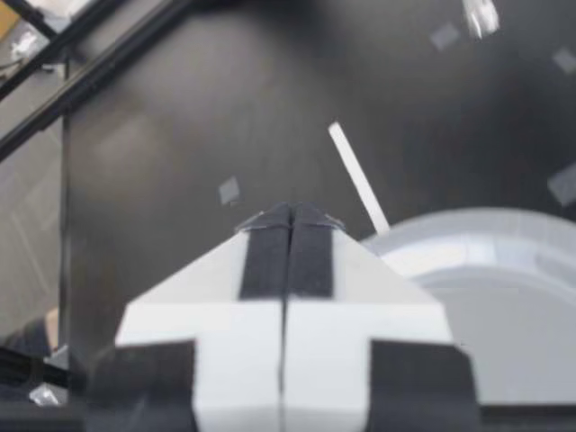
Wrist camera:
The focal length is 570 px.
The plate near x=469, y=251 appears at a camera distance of 33.0cm.
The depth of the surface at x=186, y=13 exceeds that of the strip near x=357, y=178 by 30.0cm.
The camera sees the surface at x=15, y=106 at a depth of 90.9cm.
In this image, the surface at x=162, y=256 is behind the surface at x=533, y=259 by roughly 20.2cm.
